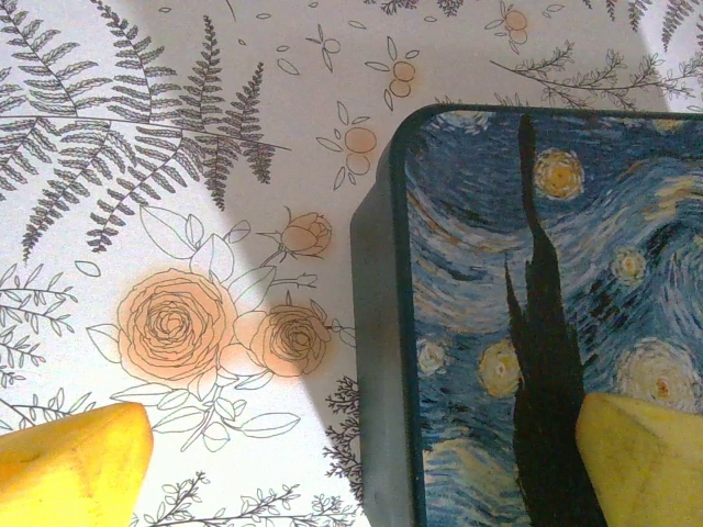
The vertical component of the fern-print table cover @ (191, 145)'s offset from the gripper axis, in the wrist image, is 4.2 cm up.
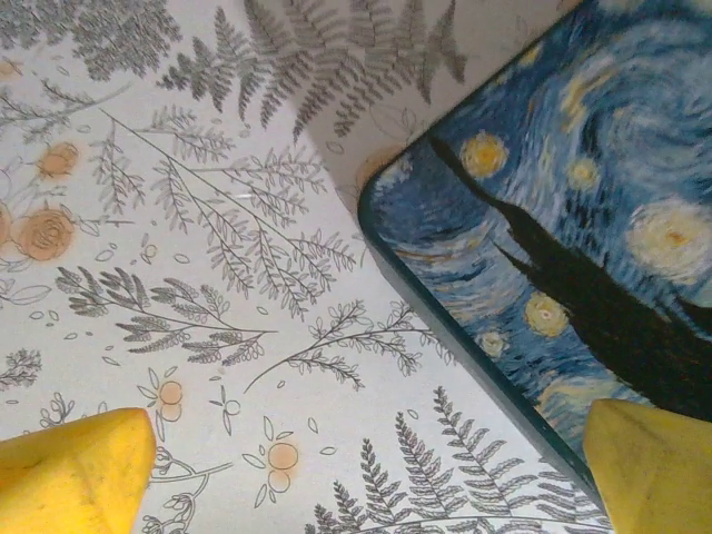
The vertical component of the fern-print table cover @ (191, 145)'s offset from the gripper axis, in the wrist image, is 3.3 cm up.
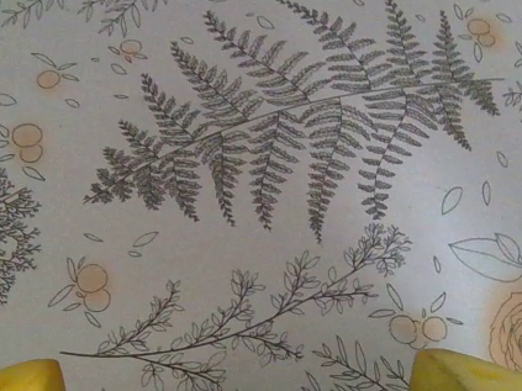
The vertical component of the fern-print table cover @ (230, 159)'s offset from the gripper axis, in the wrist image, is 1.0 cm up.
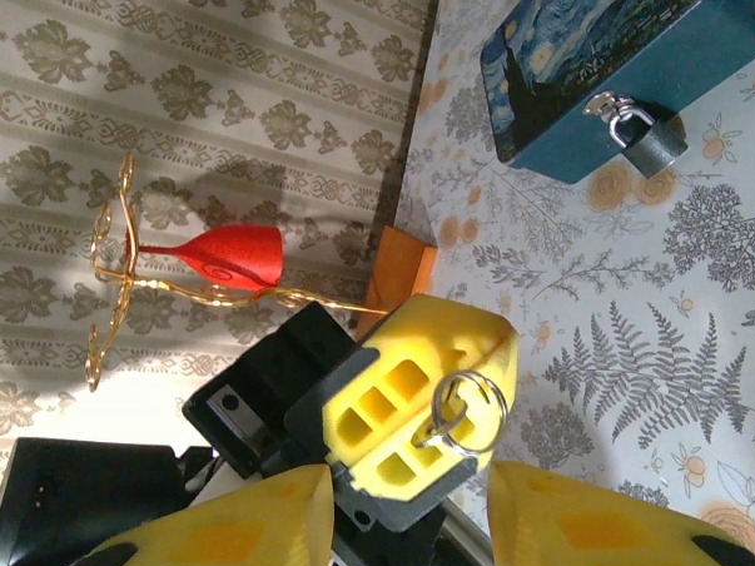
The vertical component of the blue painted tin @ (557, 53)'s offset from the gripper axis, in the wrist image, is 8.5 cm up.
